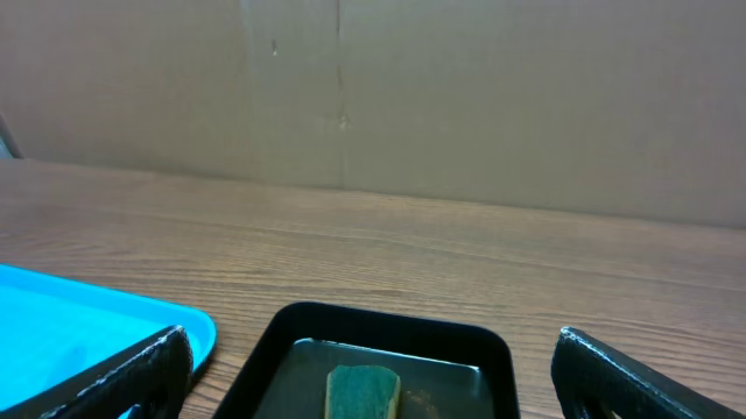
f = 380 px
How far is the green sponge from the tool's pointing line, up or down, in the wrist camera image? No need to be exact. Down 152 mm.
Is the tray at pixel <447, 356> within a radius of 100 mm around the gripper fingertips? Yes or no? No.
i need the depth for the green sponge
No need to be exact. 264 mm.
